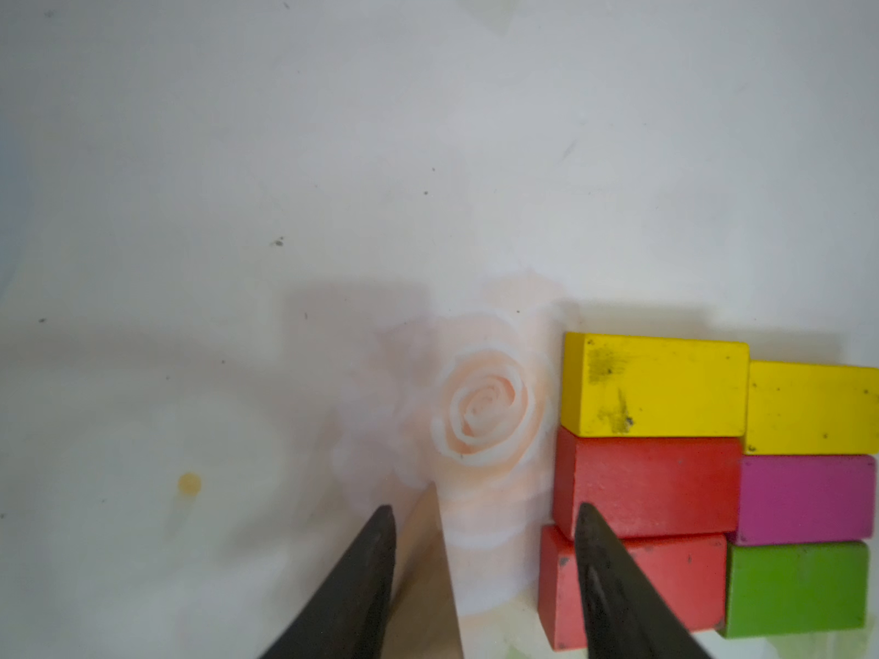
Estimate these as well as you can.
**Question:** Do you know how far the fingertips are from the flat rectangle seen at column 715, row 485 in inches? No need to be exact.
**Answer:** ~3 inches

